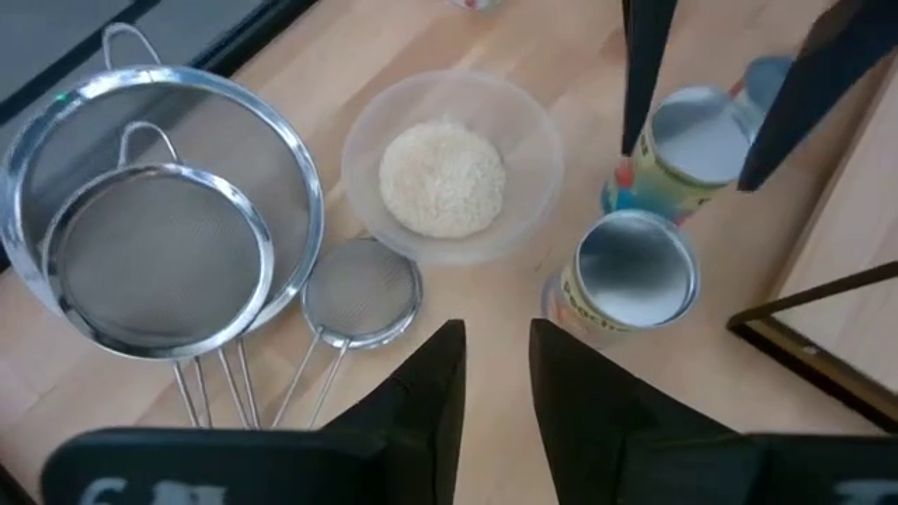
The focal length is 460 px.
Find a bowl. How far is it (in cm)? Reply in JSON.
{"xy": [472, 98], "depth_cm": 36.0}
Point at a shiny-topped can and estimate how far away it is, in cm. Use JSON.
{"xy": [622, 289], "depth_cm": 23.5}
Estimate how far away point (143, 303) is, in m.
0.283
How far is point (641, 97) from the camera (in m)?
0.162
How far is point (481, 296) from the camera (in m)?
0.340
